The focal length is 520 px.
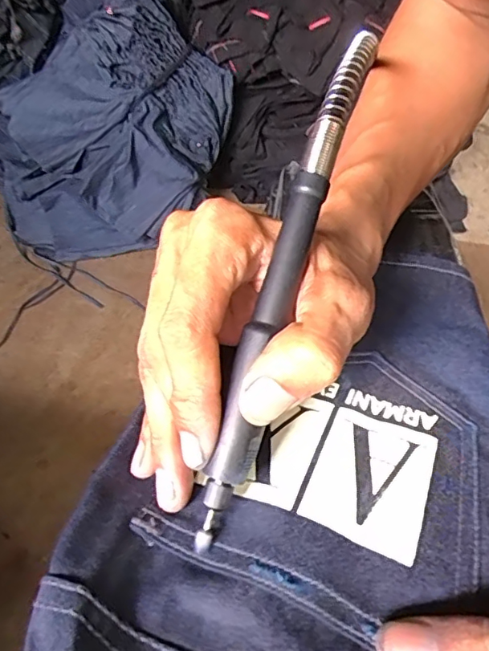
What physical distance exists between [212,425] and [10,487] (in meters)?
1.220

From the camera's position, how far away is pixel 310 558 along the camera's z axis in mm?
181

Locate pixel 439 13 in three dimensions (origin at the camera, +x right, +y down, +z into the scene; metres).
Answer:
(0.126, -0.201, 0.332)

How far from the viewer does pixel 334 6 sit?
5.235ft

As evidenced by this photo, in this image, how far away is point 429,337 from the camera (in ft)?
0.880

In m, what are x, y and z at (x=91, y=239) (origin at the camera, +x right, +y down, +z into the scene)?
(-0.544, -0.307, 1.841)

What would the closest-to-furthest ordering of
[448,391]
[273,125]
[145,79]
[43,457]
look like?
[448,391] → [43,457] → [145,79] → [273,125]

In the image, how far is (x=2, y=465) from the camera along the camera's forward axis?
4.094 feet

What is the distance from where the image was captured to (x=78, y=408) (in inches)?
54.81

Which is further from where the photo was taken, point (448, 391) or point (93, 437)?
point (93, 437)

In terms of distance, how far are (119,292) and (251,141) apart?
821mm

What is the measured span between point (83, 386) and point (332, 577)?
1.356m

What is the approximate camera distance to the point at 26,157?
71.57 inches

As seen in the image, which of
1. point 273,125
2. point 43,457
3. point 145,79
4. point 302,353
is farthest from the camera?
point 273,125

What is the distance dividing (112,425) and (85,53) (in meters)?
1.323

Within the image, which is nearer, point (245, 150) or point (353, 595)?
point (353, 595)

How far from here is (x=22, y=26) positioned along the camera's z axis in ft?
6.557

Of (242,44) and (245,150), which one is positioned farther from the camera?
(245,150)

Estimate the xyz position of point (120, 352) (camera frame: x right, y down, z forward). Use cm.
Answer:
(-37.0, 8.1, 154.3)

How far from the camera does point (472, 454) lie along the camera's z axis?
0.713 feet

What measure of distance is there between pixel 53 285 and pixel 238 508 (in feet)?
5.548

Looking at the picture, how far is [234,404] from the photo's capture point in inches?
7.38

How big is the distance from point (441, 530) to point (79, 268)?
5.852 feet
